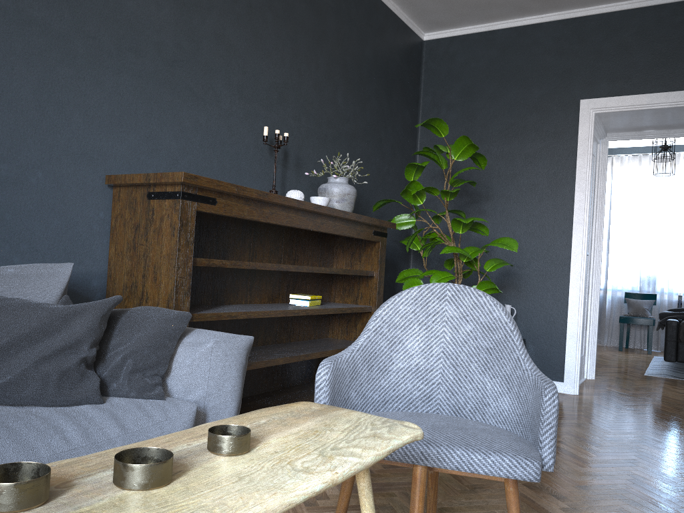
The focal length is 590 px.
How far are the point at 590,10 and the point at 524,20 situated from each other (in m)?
0.51

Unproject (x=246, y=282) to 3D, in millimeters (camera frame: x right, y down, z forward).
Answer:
(-528, 94, 3283)

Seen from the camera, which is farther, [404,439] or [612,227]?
[612,227]

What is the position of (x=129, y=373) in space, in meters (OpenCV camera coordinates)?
(-0.62, 0.31, 1.74)

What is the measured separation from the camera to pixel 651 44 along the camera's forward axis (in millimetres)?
4394

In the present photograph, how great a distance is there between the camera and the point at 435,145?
431 centimetres

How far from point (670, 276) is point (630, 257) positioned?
0.58 m

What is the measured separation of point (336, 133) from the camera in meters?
4.11

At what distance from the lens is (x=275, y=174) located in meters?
3.31

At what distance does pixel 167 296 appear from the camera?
234 centimetres

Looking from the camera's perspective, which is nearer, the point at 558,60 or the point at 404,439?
the point at 404,439

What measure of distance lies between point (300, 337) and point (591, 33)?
3.28 meters

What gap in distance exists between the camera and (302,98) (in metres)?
3.73

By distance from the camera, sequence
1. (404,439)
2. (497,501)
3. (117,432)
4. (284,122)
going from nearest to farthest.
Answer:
(404,439)
(117,432)
(497,501)
(284,122)

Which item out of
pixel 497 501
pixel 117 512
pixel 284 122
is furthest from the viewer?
pixel 284 122

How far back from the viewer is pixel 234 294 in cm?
320

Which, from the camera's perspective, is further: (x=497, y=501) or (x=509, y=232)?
(x=509, y=232)

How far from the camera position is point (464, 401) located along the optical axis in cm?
181

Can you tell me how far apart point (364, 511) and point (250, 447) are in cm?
25

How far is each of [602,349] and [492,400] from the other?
712 centimetres

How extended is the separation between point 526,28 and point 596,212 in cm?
173

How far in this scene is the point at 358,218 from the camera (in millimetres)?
3468

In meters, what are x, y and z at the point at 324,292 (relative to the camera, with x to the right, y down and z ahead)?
(-0.11, 0.18, 3.99)
